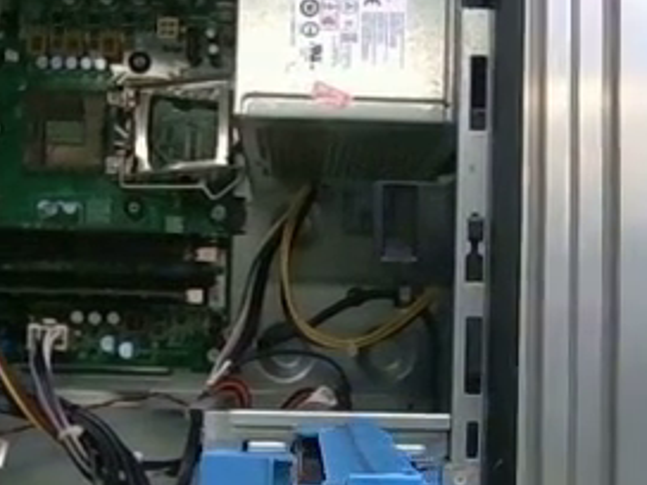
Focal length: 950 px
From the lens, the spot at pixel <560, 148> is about 51.2 cm away.
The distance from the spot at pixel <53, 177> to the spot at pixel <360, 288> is 16.6 cm.
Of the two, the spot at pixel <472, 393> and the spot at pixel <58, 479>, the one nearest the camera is the spot at pixel <472, 393>.
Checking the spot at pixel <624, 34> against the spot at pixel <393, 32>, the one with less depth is the spot at pixel <393, 32>.
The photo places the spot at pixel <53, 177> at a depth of 47.9 cm.
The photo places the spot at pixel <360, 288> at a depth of 48.6 cm.
